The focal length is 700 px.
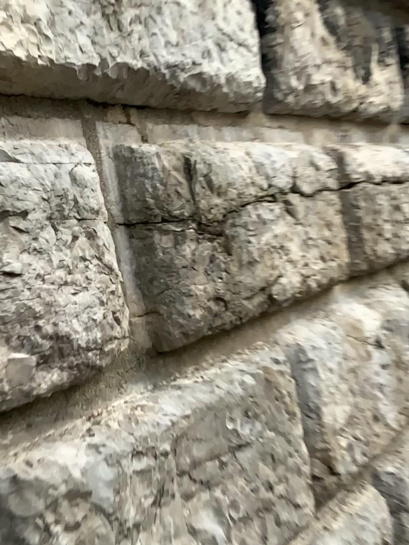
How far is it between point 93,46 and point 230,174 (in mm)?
369

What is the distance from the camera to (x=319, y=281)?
5.40 ft

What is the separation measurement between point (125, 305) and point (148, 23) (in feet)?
1.56

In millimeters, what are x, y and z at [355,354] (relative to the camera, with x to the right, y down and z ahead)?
(361, 196, 1688)

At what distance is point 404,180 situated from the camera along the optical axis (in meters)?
2.09

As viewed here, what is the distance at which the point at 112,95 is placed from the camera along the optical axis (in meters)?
1.16

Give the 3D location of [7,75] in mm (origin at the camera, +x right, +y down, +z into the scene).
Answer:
(-276, -276, 974)

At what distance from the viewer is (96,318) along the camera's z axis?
0.98 meters

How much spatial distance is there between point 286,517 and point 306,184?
0.72m

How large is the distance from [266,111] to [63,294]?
0.86 metres

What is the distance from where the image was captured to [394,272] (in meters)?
2.19

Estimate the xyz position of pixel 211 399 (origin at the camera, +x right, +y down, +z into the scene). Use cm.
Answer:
(1, 21, 118)

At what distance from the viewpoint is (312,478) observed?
157 centimetres

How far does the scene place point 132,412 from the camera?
108 centimetres

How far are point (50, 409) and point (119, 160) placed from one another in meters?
0.42

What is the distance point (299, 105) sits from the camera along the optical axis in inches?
65.8

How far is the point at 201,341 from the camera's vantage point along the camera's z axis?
4.42 feet
